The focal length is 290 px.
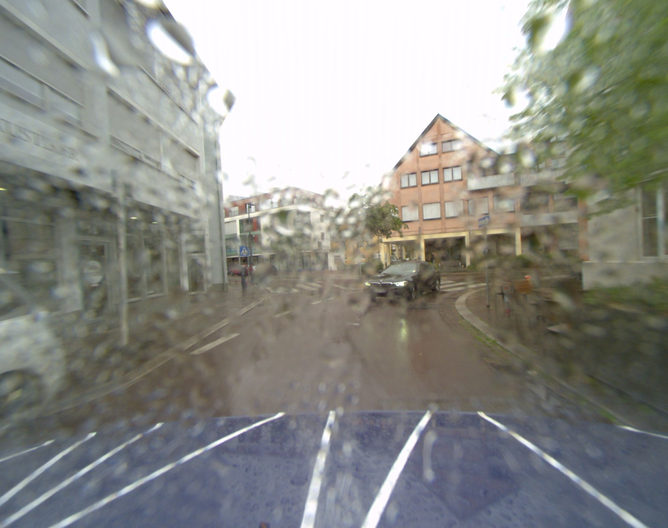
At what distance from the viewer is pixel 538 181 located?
3.34 meters

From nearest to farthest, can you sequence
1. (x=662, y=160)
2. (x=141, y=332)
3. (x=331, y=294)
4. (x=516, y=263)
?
(x=662, y=160)
(x=141, y=332)
(x=331, y=294)
(x=516, y=263)

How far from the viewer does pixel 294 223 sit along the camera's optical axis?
1670 inches

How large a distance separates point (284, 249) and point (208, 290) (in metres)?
22.3

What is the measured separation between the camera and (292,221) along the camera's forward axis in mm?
42331

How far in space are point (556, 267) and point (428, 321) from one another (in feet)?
72.1

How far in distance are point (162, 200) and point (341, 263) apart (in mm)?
43865

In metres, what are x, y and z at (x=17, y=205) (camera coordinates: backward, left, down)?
(-6.49, 7.14, -1.31)

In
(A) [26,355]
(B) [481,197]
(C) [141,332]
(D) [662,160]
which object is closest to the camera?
(D) [662,160]

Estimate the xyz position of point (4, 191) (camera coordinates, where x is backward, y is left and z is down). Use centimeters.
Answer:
(-526, 603, -131)

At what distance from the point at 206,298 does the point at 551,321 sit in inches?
585

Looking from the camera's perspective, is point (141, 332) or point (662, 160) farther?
point (141, 332)

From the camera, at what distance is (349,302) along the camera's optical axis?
11577 mm

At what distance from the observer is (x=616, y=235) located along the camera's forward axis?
7.36 m

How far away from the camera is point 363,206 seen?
18.4 meters

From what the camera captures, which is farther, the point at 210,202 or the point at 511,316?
the point at 210,202

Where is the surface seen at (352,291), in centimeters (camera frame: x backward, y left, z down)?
(-1558, -97, 147)

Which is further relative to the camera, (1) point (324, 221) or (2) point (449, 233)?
(1) point (324, 221)

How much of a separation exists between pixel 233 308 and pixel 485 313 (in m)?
8.99

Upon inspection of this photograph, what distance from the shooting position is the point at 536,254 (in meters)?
23.8

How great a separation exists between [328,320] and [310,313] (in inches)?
51.1

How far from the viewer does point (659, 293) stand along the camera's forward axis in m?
2.88

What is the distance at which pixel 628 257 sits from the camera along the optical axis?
708 cm
